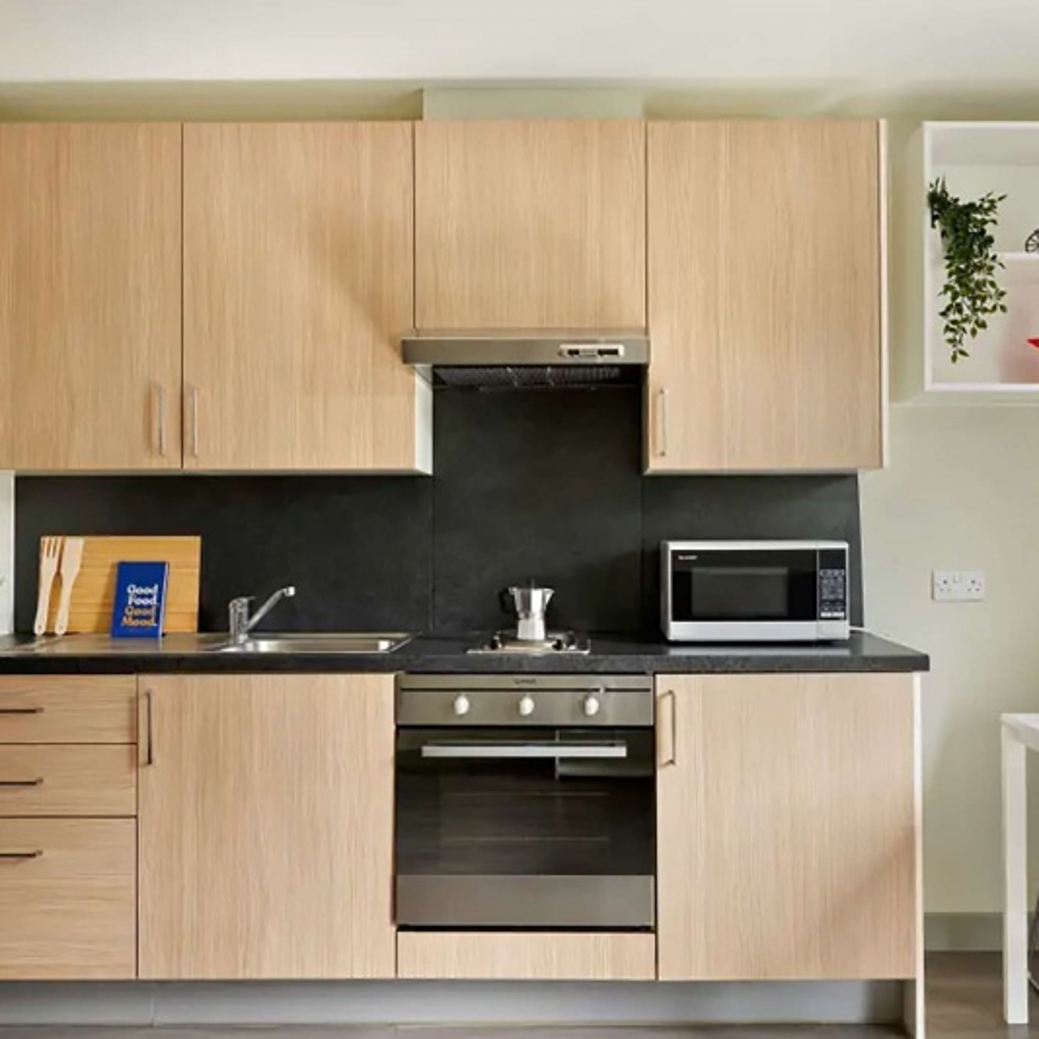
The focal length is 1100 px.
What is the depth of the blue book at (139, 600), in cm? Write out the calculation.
Opposite edges: (143, 560), (135, 638)
Real size ≈ 22.6 cm
Apparent size = √((143 − 135)² + (638 − 560)²) = 78 px
Depth = focal length × real size ÷ apparent size = 1100 × 22.6 ÷ 78 = 318.7 cm
